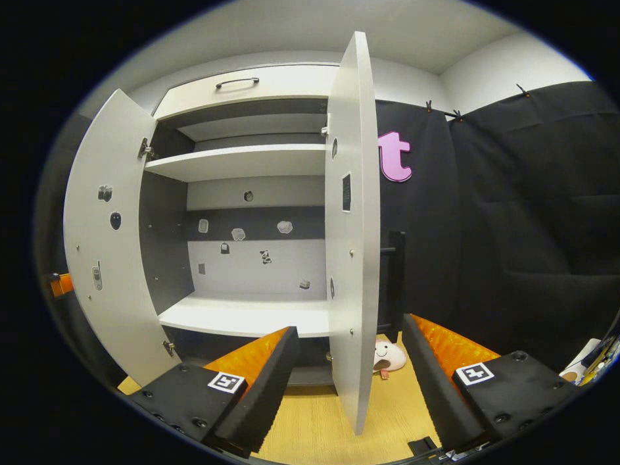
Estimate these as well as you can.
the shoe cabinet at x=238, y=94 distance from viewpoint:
37 centimetres
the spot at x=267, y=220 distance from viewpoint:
67 centimetres
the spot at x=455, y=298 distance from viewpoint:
82 centimetres
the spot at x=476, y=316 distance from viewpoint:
68 centimetres
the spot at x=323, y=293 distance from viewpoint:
69 centimetres
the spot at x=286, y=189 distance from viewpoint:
67 centimetres
